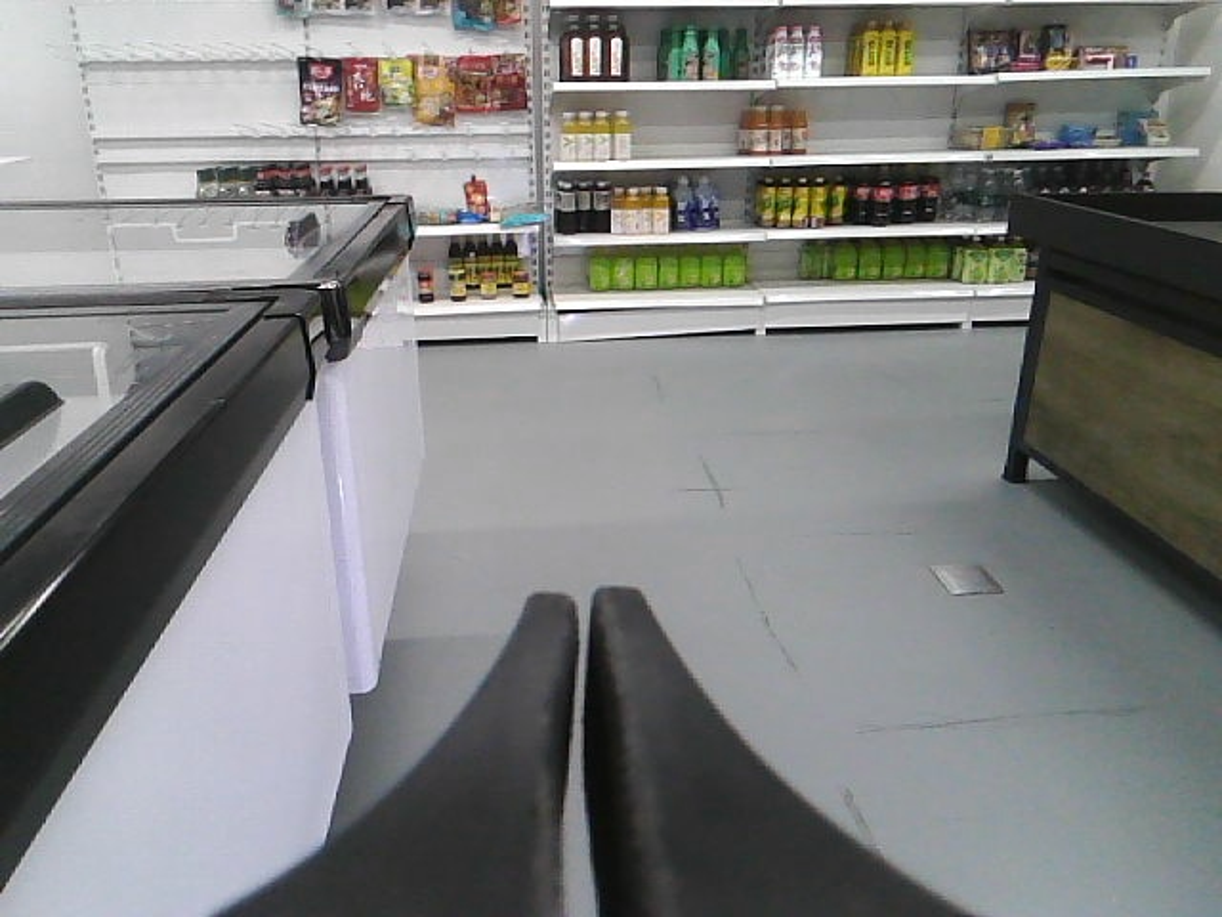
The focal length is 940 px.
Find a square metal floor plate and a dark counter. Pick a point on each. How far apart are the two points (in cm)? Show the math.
Square metal floor plate: at (969, 579), depth ~ 203.6 cm
Dark counter: at (1127, 383), depth ~ 203.2 cm
Offset in the image plane ~ 53.9 cm
Depth offset = 203.6 - 203.2 = 0.4 cm
Straight-line distance = sqrt(offset in the image plane**2 + depth offset**2) = sqrt(53.9**2 + 0.4**2) = 53.9 cm
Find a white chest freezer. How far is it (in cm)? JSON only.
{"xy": [231, 633], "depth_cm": 66.3}
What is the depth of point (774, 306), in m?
3.919
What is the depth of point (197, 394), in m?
0.648
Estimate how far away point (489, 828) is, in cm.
6.9
